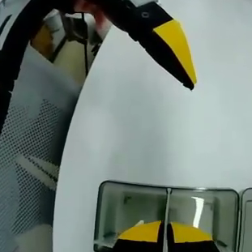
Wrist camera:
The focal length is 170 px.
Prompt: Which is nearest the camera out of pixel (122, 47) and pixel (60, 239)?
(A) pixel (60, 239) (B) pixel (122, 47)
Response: (A) pixel (60, 239)

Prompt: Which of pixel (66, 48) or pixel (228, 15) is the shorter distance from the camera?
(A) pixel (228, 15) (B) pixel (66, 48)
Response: (A) pixel (228, 15)

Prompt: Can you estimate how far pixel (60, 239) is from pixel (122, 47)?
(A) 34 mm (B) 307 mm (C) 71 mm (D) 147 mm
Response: (B) 307 mm

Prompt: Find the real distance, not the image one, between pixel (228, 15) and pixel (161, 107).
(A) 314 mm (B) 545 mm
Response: (A) 314 mm

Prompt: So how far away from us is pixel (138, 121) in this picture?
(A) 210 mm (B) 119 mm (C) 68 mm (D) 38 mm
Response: (A) 210 mm

